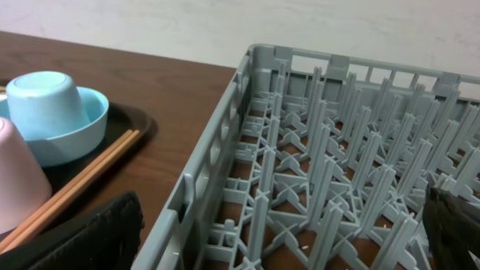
1. depth of the bowl near (56, 150)
Answer in mm.
296 millimetres.
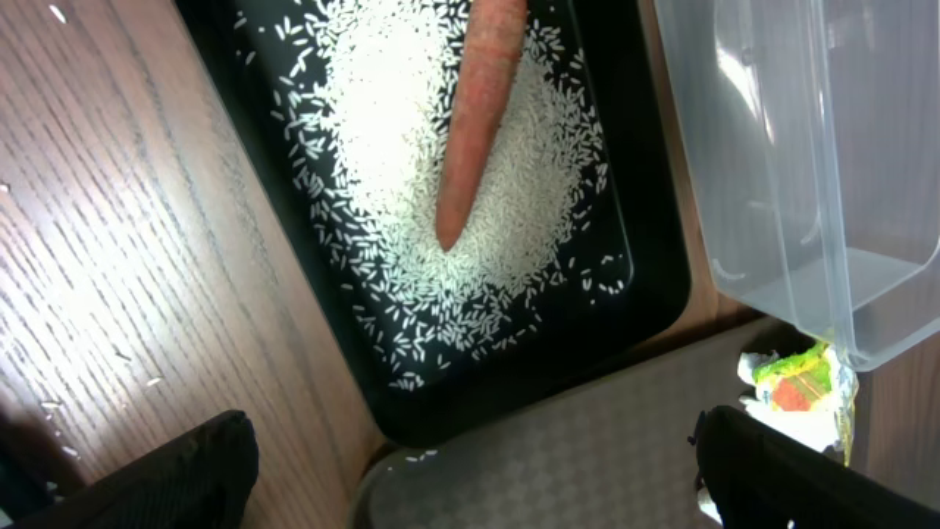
2. depth of the carrot
Answer in mm.
214 millimetres.
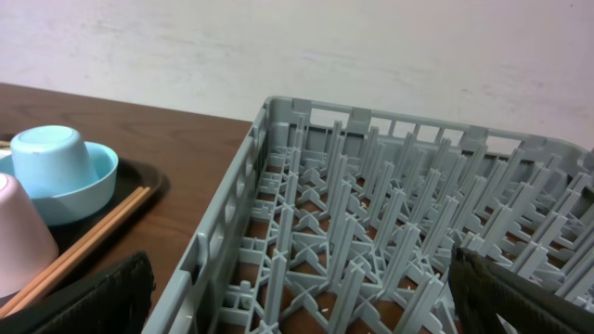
3. depth of the grey rack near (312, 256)
Answer in mm.
301 millimetres.
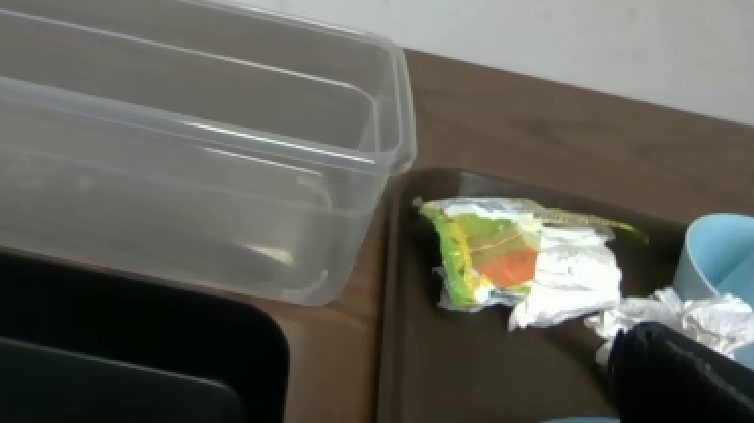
4. depth of the bowl near (726, 235)
Answer in mm.
367 millimetres.
